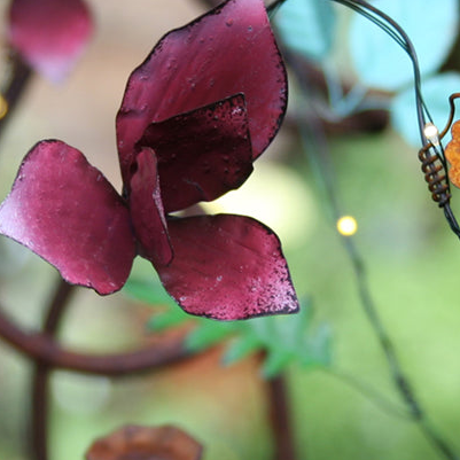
camera-nearest of the metal flower ornament seen at 171,173 and the green leaf seen at 242,335: The metal flower ornament.
length estimate for the green leaf seen at 242,335: 6 cm.
the metal flower ornament seen at 171,173 - width: 7 cm.
the maroon metal petal seen at 209,75 z distance from camera: 37 cm.
the maroon metal petal seen at 209,75 breadth: 3 cm.
